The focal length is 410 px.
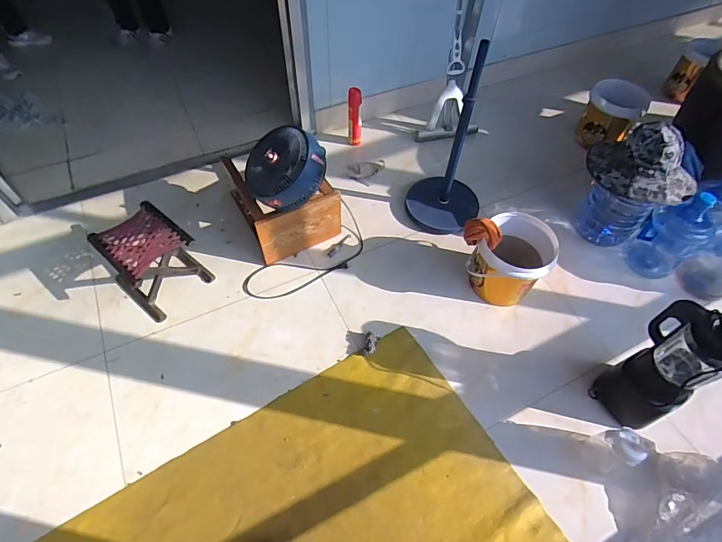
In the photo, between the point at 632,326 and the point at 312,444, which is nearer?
the point at 312,444

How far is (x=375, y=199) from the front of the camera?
5.725 feet

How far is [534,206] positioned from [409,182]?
56.1 cm

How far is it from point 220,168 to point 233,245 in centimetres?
39.5

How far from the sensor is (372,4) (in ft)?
5.307

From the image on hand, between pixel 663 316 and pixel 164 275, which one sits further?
pixel 164 275

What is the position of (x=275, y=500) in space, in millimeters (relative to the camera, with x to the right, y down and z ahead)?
(-230, 616, 1095)

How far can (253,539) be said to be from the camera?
3.426 feet

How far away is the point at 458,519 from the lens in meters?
1.085

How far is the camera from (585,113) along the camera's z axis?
2.063 metres

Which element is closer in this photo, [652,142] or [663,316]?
[663,316]

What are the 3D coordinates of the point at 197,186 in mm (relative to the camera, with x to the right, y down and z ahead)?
(-674, -346, 1679)

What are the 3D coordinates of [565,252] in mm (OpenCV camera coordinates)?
(888, -82, 1777)

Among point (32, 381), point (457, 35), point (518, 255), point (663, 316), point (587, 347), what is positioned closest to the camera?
point (663, 316)

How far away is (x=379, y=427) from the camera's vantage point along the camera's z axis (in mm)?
1219

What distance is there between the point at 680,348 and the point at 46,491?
1.692m

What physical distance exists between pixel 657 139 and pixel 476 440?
3.939 feet

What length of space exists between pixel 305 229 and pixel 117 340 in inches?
27.97

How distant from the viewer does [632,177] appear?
4.801ft

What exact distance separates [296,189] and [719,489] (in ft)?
4.768

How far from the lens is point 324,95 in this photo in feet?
5.971

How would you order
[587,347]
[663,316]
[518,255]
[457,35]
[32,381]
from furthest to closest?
[457,35] → [518,255] → [587,347] → [32,381] → [663,316]

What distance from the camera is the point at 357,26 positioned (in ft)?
5.436
